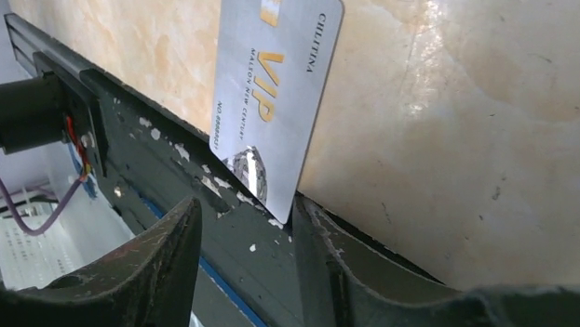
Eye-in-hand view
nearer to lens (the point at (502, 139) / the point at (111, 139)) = the point at (502, 139)
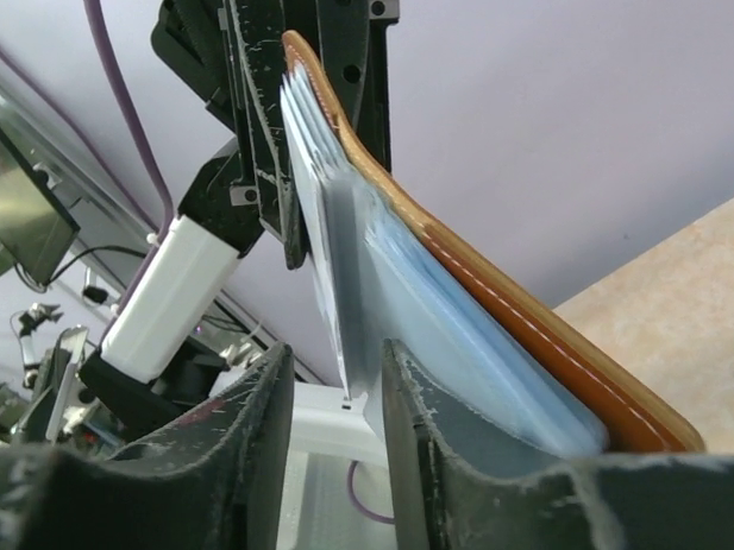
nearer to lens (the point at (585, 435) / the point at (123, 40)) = the point at (585, 435)
